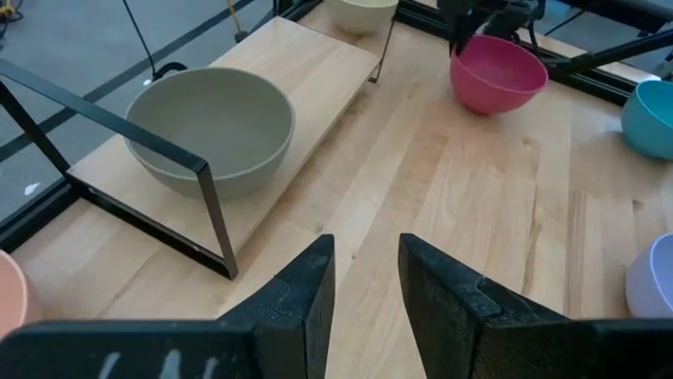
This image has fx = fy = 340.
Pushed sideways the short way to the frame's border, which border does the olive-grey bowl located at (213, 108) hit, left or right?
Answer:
left
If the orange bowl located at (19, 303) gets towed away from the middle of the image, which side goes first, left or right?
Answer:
left
